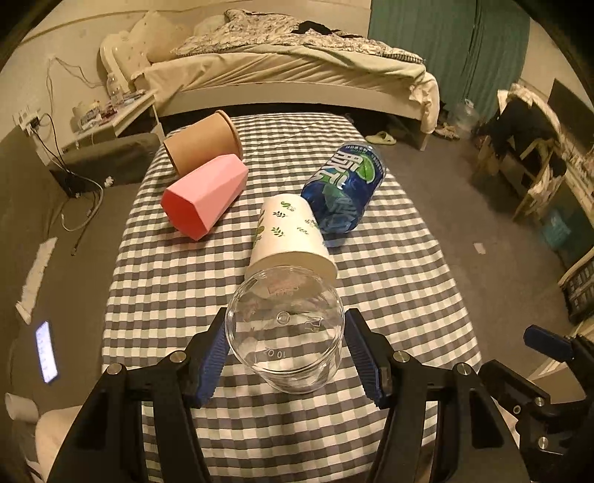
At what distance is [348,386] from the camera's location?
0.163 m

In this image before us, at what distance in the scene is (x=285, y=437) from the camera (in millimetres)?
139

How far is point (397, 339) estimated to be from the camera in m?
0.185

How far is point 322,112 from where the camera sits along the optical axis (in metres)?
1.394

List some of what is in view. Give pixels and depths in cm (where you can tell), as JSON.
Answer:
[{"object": "blue bottle", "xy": [345, 185], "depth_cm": 20.0}, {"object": "white leaf-print paper cup", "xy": [289, 237], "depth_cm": 16.5}, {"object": "checked table", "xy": [178, 282], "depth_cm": 21.0}, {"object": "pink faceted cup", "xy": [204, 197], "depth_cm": 20.4}, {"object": "brown paper cup", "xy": [202, 143], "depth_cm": 24.3}, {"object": "clear plastic cup", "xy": [284, 328]}]

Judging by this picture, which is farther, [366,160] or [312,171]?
[312,171]

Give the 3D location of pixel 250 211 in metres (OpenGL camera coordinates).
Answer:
(-0.045, 0.051, -0.265)

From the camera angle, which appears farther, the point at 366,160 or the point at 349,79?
the point at 349,79

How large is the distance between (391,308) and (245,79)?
134.3 cm

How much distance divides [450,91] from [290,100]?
8.893ft

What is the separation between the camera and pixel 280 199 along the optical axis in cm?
20.4

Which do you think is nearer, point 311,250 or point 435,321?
point 311,250

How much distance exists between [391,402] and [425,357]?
0.155m

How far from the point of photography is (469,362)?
0.537 ft

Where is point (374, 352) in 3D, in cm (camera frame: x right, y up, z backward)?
(3.4, -3.9, -8.0)

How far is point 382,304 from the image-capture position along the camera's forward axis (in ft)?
0.673

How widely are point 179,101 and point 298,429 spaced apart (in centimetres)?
151.5

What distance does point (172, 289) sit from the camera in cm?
20.6
